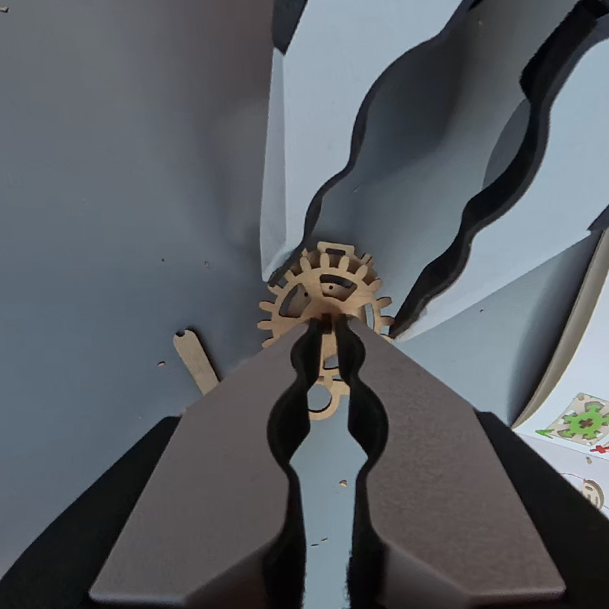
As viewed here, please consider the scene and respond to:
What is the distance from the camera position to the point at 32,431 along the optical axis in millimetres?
178

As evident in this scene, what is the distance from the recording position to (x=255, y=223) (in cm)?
17.4

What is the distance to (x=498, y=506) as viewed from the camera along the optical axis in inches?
2.79

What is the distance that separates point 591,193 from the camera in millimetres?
107

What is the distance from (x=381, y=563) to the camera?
2.56 inches

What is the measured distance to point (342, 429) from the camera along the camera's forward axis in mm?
188

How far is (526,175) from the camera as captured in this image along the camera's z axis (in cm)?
10.8

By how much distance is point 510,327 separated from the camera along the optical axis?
0.616ft

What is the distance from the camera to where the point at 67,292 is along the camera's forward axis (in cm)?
17.2
